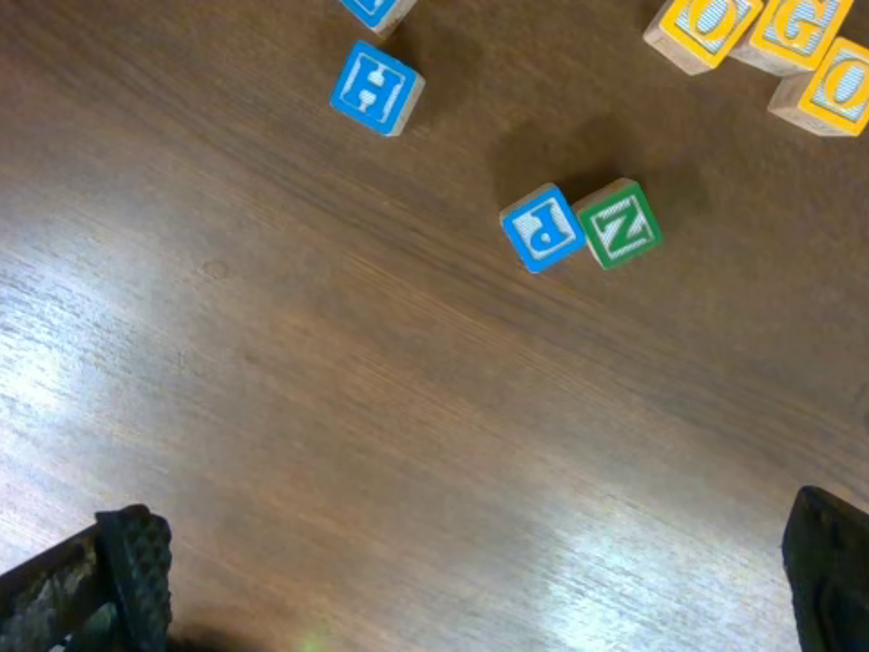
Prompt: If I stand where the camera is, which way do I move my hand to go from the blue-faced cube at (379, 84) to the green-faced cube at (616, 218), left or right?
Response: right

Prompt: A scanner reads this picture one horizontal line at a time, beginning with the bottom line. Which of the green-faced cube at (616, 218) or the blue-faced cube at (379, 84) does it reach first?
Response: the green-faced cube

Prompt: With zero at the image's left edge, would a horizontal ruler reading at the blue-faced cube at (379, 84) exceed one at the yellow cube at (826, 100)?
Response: no

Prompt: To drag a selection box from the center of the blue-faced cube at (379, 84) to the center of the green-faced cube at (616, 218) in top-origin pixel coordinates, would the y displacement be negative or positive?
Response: positive

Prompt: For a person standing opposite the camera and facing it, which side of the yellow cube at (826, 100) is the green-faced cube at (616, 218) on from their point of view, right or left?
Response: right

